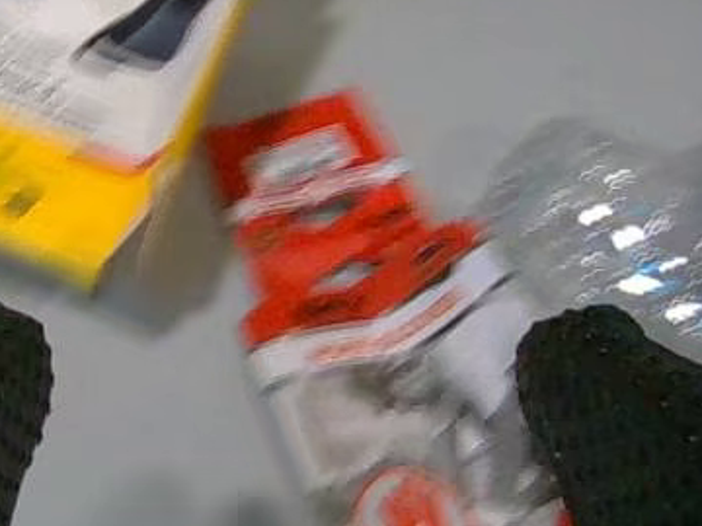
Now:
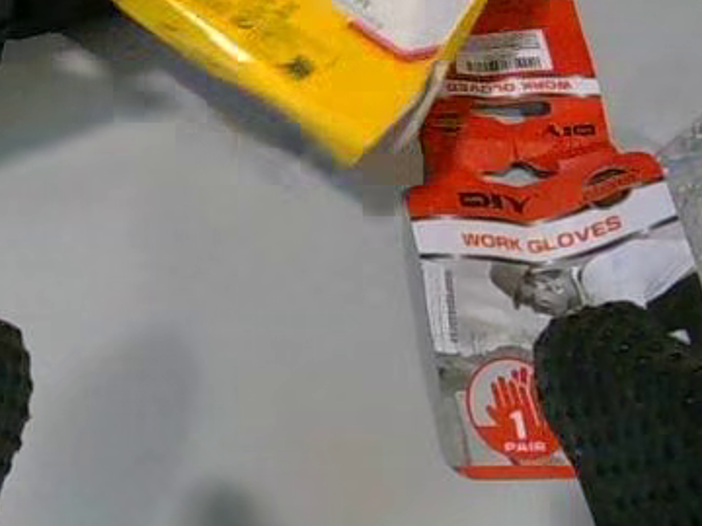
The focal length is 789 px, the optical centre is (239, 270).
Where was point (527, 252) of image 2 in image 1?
[376, 351]
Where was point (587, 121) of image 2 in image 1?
[397, 205]
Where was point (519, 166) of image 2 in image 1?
[344, 266]
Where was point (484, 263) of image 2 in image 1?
[335, 377]
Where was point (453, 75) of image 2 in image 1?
[252, 193]
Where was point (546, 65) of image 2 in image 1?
[343, 161]
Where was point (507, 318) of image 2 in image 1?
[374, 429]
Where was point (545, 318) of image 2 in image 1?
[413, 416]
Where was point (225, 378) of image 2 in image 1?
out of view
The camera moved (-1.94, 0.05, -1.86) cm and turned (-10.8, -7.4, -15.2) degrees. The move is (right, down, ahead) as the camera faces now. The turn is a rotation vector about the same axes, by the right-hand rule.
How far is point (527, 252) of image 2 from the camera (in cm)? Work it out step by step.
Match in image 1: (376, 351)
Lens distortion: small
Corrected for the turn = (376, 351) rotated by (10.8, 7.4, 15.2) degrees = (475, 251)
Disparity in x = 475 − 527 = -52 px
Pixels from centre = 475 − 239 = 236 px
Depth = (focal length × move right − pixels from centre × move ahead) ÷ disparity = (789 × (-1.94) − 236 × (-1.86)) ÷ (-52) = (-1530.66 − (-438.96)) ÷ (-52) = -1091.7 ÷ (-52) = 21.0 cm
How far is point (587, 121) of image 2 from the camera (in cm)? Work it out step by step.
Match in image 1: (397, 205)
Lens distortion: small
Corrected for the turn = (397, 205) rotated by (10.8, 7.4, 15.2) degrees = (545, 109)
Disparity in x = 545 − 587 = -42 px
Pixels from centre = 545 − 239 = 306 px
Depth = (focal length × move right − pixels from centre × move ahead) ÷ disparity = (789 × (-1.94) − 306 × (-1.86)) ÷ (-42) = (-1530.66 − (-569.16)) ÷ (-42) = -961.5 ÷ (-42) = 22.9 cm
